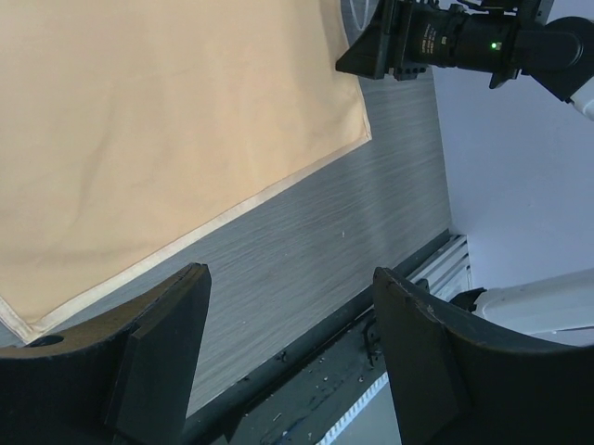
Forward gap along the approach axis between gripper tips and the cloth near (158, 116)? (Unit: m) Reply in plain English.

The forward offset of the cloth near (158, 116) from the gripper's fingertips along the gripper's axis is 0.21 m.

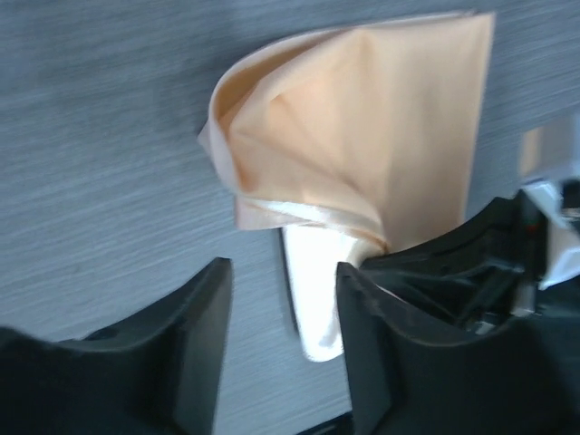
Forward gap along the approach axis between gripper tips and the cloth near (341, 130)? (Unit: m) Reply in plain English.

The forward offset of the cloth near (341, 130) from the gripper's fingertips along the gripper's axis is 0.11 m.

